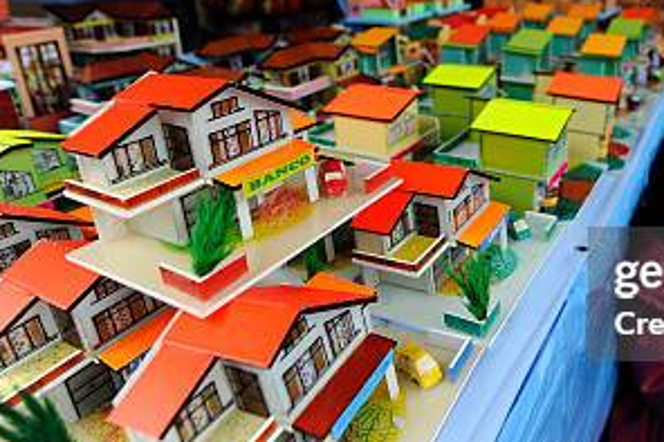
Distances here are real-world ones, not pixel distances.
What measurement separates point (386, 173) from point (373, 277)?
0.21 metres

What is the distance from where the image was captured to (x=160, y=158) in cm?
88

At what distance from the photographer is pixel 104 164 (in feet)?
2.69

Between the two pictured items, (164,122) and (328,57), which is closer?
(164,122)

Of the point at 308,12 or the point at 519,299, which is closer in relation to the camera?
the point at 519,299

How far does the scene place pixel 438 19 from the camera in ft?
7.69

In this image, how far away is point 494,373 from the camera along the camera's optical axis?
2.92ft

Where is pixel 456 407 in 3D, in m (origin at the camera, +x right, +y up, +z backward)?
(0.20, -0.28, -0.86)

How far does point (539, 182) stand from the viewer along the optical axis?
1.20 meters

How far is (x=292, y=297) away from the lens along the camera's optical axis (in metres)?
0.79

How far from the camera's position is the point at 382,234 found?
1.02 meters

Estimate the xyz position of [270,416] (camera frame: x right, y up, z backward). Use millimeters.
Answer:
(-64, -238, -765)

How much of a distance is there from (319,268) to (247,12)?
1.85 m

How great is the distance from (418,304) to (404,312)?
0.04 m

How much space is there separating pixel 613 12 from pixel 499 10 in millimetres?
809

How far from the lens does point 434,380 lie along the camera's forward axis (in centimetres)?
91

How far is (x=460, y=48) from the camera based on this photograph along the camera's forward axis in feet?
5.91

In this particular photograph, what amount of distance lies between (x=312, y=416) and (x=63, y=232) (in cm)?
65

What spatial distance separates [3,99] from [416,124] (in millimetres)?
1123

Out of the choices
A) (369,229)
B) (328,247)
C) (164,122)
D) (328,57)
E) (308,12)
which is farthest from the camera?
(308,12)

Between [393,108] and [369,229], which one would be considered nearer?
[369,229]

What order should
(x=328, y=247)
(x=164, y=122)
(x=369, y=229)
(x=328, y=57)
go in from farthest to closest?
(x=328, y=57) → (x=328, y=247) → (x=369, y=229) → (x=164, y=122)

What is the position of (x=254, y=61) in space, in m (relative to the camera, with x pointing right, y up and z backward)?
(-0.27, 0.59, -2.08)
